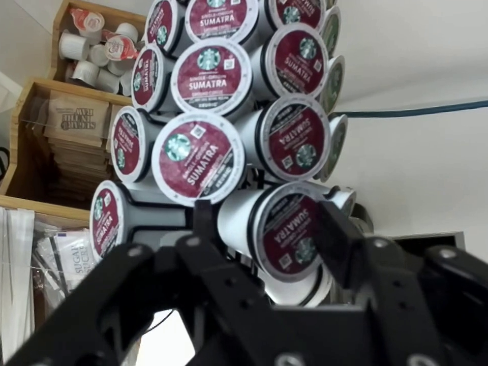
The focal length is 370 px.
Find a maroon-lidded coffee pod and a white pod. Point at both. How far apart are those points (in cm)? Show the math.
Maroon-lidded coffee pod: at (268, 225), depth ≈ 17.4 cm
White pod: at (198, 153), depth ≈ 17.7 cm
Difference in the image plane ≈ 4.7 cm
Depth difference = 17.7 − 17.4 = 0.3 cm
Straight-line distance = √(difference in the image plane² + depth difference²) = √(4.7² + 0.3²) = 4.7 cm
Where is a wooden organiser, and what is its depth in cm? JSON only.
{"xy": [117, 17], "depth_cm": 46.7}
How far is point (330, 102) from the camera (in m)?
0.273
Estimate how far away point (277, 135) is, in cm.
19.0
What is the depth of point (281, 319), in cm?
8.1
